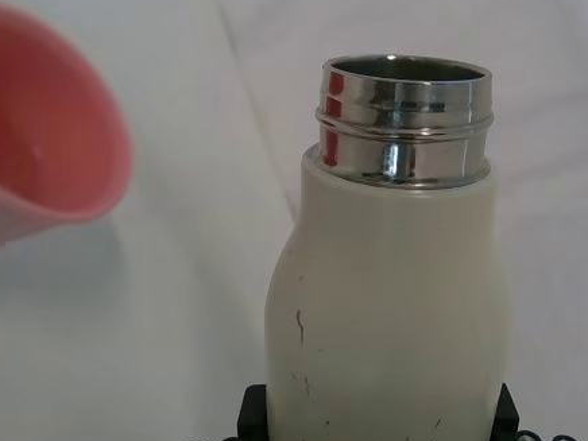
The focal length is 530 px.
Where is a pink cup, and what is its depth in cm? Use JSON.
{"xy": [24, 151], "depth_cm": 18.5}
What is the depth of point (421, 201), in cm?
11.0
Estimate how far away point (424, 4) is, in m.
0.431
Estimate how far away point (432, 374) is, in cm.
12.2
